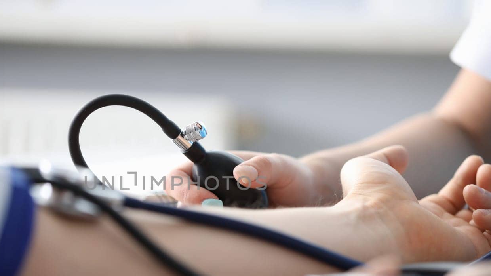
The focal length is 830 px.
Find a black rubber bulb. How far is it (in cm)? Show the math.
Pixel: (223, 178)
Opposite edges: (188, 149), (263, 208)
Size in the image = sqrt((263 - 188)^2 + (208 - 149)^2) = 95 px
Real size: about 8.6 cm
Distance = focal length * real size / size in the image = 830 * 8.6 / 95 = 75.1 cm
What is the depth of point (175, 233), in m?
0.548
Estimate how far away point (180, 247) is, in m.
0.541
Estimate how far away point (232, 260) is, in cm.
54.3
